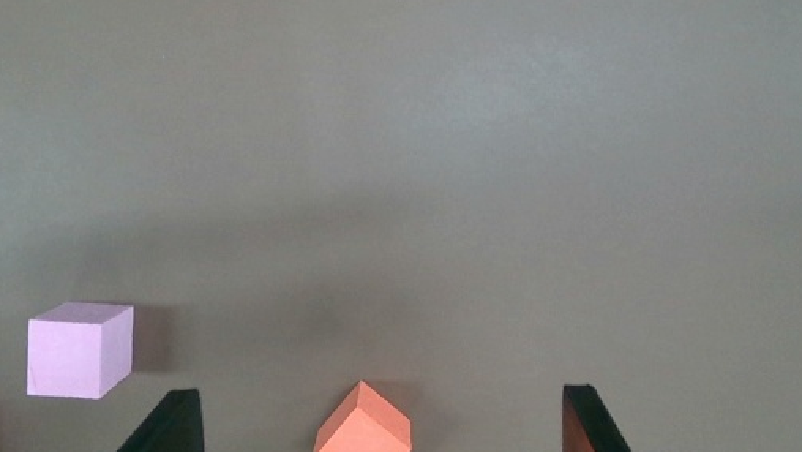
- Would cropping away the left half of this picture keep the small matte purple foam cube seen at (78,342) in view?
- No
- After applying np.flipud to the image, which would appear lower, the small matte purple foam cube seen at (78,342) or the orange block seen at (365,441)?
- The small matte purple foam cube
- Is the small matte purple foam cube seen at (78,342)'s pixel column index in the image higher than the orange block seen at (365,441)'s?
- No
